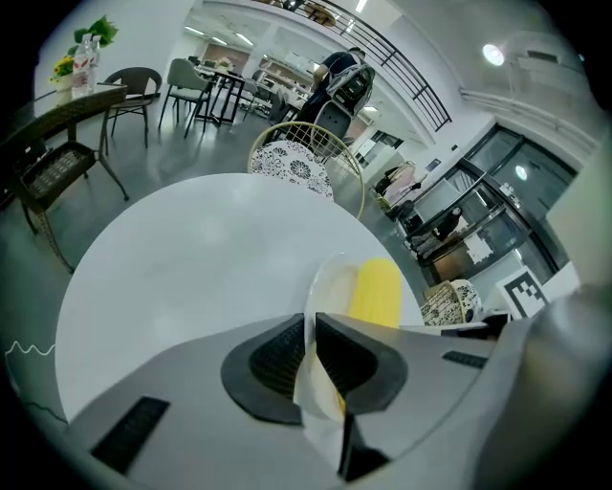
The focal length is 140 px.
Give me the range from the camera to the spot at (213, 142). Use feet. 4.6 ft.
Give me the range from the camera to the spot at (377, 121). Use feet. 13.7 ft.
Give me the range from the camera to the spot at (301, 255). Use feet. 0.6 ft.
